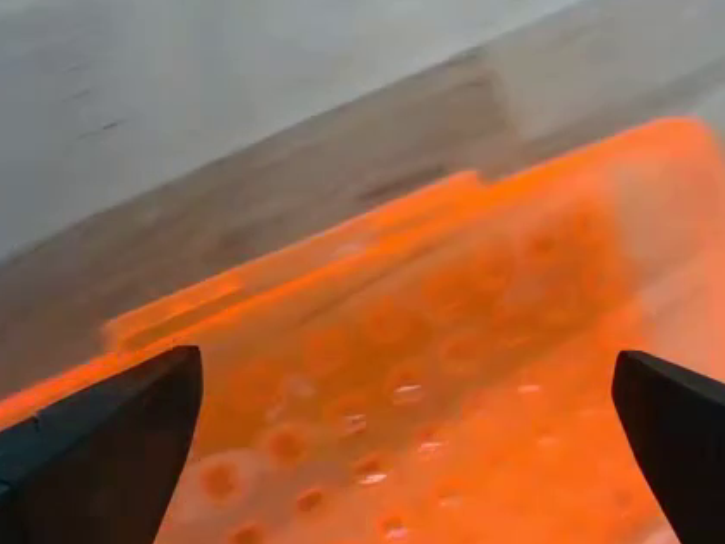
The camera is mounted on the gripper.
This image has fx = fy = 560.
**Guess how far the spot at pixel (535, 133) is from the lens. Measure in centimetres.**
around 15.4 centimetres

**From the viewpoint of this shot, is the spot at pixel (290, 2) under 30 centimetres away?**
yes

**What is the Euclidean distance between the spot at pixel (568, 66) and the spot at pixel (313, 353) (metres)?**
around 0.106 metres

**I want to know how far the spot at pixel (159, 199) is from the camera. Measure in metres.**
around 0.124 metres

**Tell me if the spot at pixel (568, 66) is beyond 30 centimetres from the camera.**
no

